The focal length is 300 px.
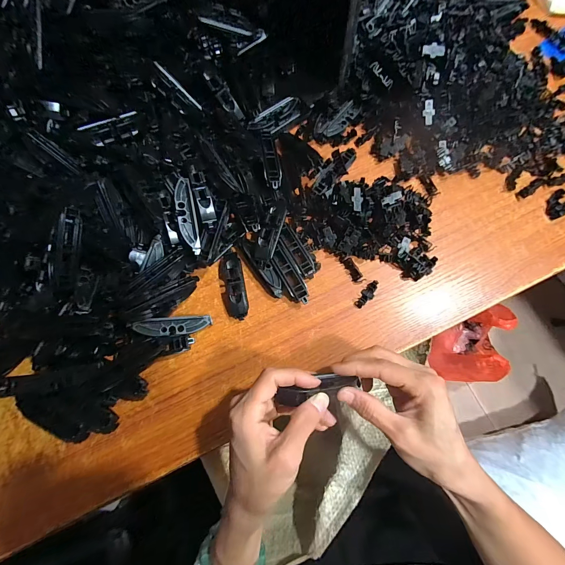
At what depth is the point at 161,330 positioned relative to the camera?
0.305 m

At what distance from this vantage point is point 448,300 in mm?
332

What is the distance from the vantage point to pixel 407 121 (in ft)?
1.214

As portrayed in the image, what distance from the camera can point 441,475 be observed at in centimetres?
22.6

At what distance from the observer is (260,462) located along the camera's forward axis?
22.0 cm

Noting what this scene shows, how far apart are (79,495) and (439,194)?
0.496 m

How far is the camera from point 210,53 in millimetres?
373

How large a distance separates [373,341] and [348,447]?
0.133 meters

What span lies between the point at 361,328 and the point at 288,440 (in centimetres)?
15.1

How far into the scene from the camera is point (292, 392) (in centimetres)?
24.5

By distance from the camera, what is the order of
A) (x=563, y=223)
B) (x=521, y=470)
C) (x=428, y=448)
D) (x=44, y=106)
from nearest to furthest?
(x=428, y=448) → (x=44, y=106) → (x=563, y=223) → (x=521, y=470)

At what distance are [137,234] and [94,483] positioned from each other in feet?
0.814

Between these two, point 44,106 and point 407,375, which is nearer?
point 407,375

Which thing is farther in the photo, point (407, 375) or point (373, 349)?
point (373, 349)

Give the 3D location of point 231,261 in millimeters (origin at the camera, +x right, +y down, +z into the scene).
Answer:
(-57, -24, 336)

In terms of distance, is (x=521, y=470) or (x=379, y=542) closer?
(x=379, y=542)

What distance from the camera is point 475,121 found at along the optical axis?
14.24 inches

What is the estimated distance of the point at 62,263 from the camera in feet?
0.915

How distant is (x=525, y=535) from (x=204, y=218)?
1.294 ft

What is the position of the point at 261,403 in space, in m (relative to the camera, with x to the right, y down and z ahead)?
(-0.016, 0.092, 0.231)

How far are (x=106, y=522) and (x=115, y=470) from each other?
43.6 cm

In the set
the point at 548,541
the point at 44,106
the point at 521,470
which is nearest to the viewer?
the point at 548,541

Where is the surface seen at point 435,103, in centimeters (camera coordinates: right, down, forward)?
(17.7, -20.7, 35.1)
